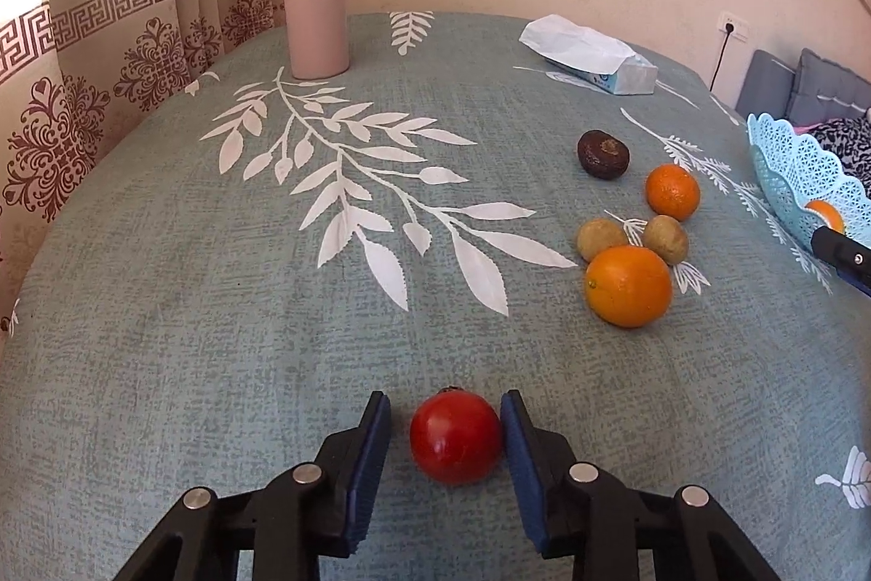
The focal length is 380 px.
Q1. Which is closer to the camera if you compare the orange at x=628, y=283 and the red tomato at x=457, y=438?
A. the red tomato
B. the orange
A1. A

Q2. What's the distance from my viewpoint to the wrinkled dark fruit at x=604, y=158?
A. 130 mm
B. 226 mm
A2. B

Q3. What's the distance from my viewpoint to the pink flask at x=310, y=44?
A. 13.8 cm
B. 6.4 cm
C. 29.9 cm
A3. C

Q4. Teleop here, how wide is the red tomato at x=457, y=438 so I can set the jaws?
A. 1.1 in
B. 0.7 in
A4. A

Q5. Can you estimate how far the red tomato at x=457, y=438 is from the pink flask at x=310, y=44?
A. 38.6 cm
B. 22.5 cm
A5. A

